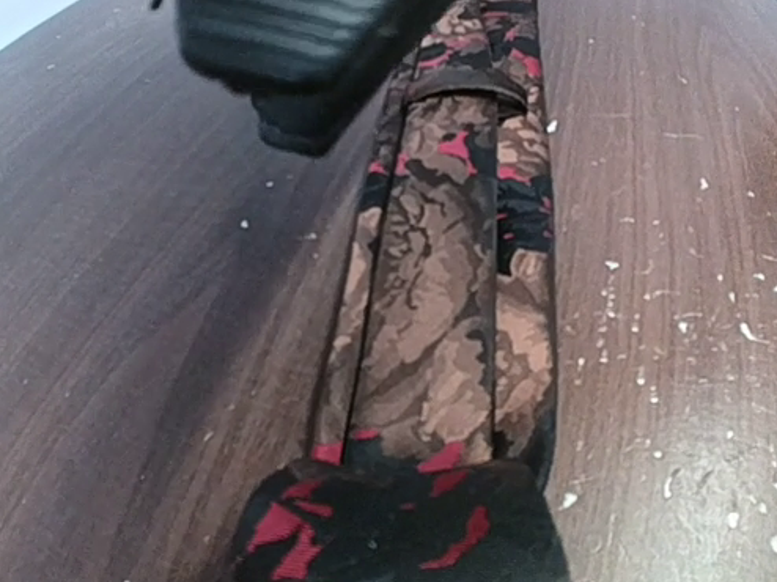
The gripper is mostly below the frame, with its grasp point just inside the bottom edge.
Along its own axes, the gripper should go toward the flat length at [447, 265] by 1.0 centimetres right and 3.3 centimetres up.
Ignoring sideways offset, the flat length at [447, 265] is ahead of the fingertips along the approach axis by 6.4 centimetres.
